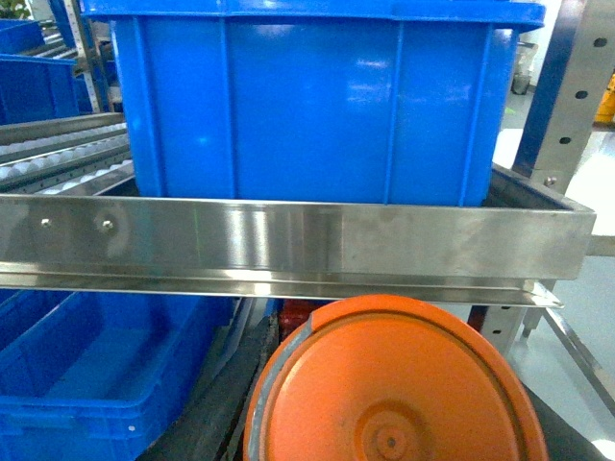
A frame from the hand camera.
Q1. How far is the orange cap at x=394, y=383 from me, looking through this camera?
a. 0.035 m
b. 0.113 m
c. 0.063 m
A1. c.

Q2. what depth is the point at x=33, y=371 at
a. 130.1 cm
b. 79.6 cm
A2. b.

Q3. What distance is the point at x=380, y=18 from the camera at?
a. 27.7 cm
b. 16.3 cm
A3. a.

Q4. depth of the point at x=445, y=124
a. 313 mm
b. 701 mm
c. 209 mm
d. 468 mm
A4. a.

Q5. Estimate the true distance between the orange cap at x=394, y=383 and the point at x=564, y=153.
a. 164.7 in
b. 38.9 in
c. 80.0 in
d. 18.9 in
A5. d.

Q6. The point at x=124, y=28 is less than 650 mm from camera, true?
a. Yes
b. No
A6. a.

